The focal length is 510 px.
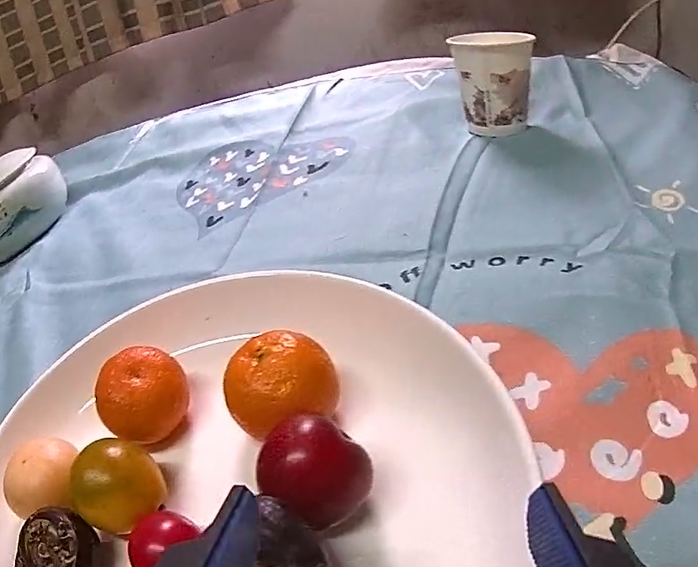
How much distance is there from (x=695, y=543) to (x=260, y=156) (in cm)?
43.7

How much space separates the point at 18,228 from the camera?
0.443m

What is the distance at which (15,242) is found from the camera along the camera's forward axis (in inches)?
17.53

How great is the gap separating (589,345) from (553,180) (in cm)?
15.5

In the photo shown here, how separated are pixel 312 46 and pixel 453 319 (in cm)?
92.6

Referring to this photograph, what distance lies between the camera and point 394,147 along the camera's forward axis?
41.4 cm

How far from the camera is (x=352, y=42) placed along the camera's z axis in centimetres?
98.7

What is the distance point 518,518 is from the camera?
0.136 m

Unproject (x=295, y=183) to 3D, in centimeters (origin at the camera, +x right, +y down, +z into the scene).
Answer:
(-4.3, -8.1, 40.8)

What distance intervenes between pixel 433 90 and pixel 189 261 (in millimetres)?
302

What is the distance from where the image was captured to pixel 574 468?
0.171 m

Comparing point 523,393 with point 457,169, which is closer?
point 523,393

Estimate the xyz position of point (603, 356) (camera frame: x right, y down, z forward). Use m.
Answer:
(0.112, 0.030, 0.206)

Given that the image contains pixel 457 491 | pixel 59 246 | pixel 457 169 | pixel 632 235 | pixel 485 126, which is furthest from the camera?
pixel 59 246

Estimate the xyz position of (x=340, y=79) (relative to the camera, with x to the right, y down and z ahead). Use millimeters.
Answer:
(-14, -244, 578)

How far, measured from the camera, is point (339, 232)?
33.4 cm

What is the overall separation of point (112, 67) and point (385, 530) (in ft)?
3.980

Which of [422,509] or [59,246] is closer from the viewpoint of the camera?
[422,509]

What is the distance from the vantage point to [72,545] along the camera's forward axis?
6.32 inches

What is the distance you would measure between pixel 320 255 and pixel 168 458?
154 millimetres

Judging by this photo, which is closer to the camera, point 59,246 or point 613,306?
point 613,306

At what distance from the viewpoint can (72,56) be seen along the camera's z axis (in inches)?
38.47

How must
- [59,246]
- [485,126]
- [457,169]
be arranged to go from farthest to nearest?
[59,246]
[485,126]
[457,169]
